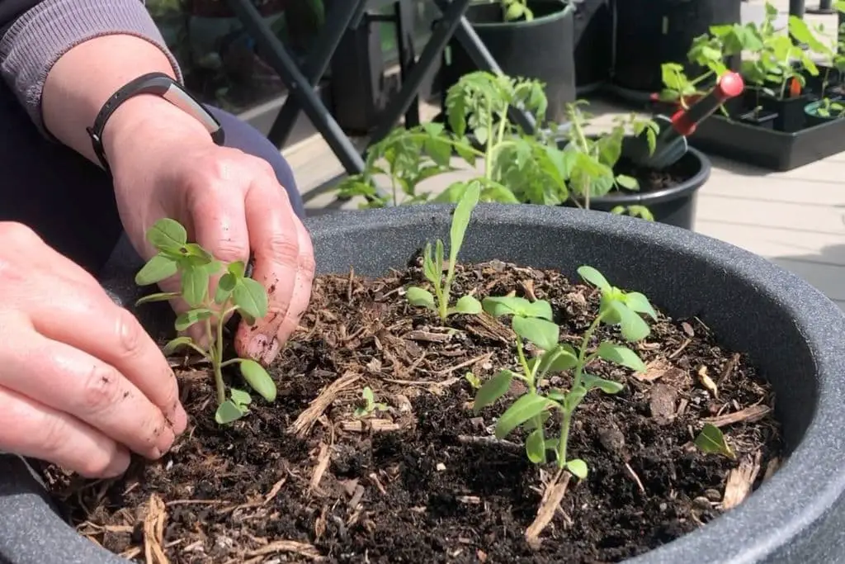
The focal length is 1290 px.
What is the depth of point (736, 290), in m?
0.926
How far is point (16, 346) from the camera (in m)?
0.779
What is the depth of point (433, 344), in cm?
96.1
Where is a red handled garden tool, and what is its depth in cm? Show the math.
Location: (681, 126)
Edges: (636, 163), (741, 77)
Span in the image = √((741 − 636)² + (163 − 77)²) = 136 px
Actual span ≈ 17.9 cm
Distance from the camera = focal length × actual span / span in the image = 1290 × 17.9 / 136 = 169.8 cm
